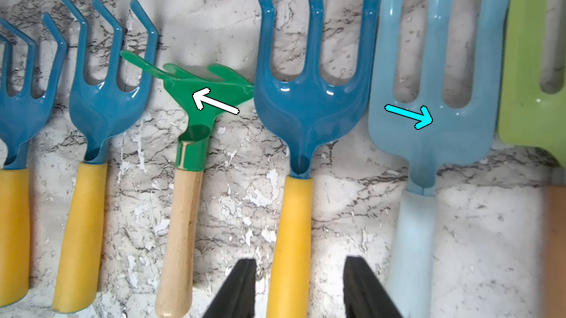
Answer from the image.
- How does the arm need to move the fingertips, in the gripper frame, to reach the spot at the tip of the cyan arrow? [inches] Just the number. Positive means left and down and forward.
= [-2.9, -1.0, 2.7]
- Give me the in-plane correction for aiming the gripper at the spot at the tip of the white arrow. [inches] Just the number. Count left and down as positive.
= [2.5, -1.0]
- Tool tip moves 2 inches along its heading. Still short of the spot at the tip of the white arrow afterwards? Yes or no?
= Yes
